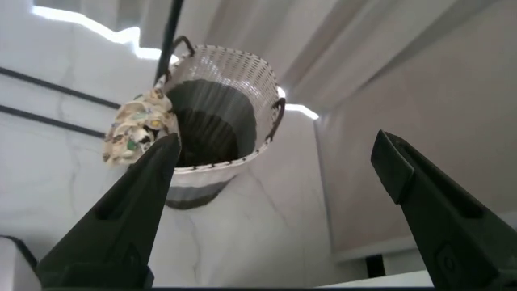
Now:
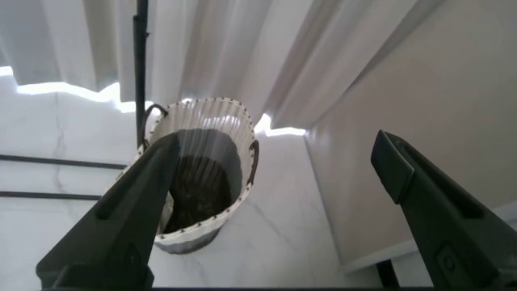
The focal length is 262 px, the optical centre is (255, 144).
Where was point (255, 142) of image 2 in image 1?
[281, 101]
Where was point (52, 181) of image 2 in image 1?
[55, 108]
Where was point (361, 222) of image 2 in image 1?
[361, 213]
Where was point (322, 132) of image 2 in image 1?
[335, 120]
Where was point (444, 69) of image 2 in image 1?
[478, 70]
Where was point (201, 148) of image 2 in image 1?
[216, 105]
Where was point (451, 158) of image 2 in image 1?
[470, 159]
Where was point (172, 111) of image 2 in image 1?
[198, 53]
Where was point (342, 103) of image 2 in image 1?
[362, 93]
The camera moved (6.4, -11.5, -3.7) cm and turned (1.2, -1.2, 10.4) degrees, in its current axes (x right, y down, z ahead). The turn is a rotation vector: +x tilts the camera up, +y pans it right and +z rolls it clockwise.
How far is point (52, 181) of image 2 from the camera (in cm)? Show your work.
In image 1: (55, 108)
Lens distortion: small
Without the rotation = (55, 108) rotated by (-1.2, 1.2, -10.4) degrees = (61, 150)
Disparity in y = 150 - 181 = -31 px
Pixels from centre = 150 - 144 = 6 px
Depth = (focal length * move down - pixels from centre * move ahead) / disparity = (262 * (-11.5) - 6 * (-3.7)) / (-31) = (-3013 - (-22.2)) / (-31) = -2990.8 / (-31) = 96.5 cm
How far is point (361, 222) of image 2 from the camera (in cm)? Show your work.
In image 1: (361, 213)
Lens distortion: small
Without the rotation = (361, 213) rotated by (-1.2, 1.2, -10.4) degrees = (379, 198)
Disparity in y = 198 - 222 = -24 px
Pixels from centre = 198 - 144 = 54 px
Depth = (focal length * move down - pixels from centre * move ahead) / disparity = (262 * (-11.5) - 54 * (-3.7)) / (-24) = (-3013 - (-199.8)) / (-24) = -2813.2 / (-24) = 117.2 cm
